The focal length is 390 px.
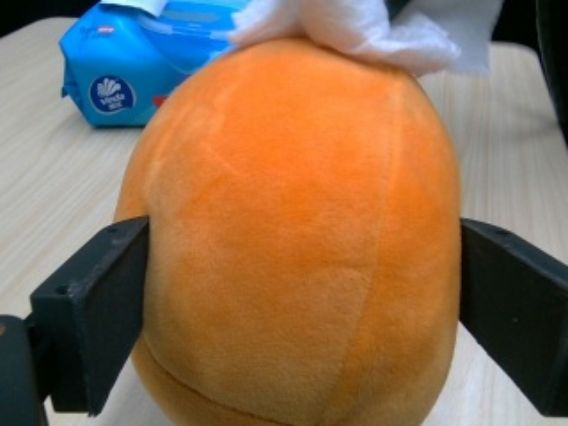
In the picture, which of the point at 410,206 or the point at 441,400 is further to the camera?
the point at 441,400

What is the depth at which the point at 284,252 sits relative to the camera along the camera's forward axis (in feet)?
0.219

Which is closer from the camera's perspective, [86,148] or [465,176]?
[465,176]

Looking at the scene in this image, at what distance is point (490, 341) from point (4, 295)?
221 mm

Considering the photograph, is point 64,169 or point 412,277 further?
point 64,169

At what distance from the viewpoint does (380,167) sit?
7.3 centimetres

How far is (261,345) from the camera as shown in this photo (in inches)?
2.63

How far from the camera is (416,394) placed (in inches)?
2.88

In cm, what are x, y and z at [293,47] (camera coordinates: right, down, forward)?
(0.2, -3.9, 9.1)

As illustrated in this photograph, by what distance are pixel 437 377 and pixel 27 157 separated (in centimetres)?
31.2

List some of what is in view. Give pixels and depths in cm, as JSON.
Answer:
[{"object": "white wad", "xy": [350, 31], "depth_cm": 8.9}, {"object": "plush", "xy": [299, 240], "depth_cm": 6.7}]

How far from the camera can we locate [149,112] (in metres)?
0.285

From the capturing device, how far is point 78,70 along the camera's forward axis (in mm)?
267

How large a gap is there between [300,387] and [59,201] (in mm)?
235

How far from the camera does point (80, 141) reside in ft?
0.960

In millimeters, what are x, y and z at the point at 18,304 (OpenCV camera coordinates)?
(-136, 47, 189)

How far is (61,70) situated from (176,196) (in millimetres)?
403

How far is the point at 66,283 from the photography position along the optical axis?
0.206ft
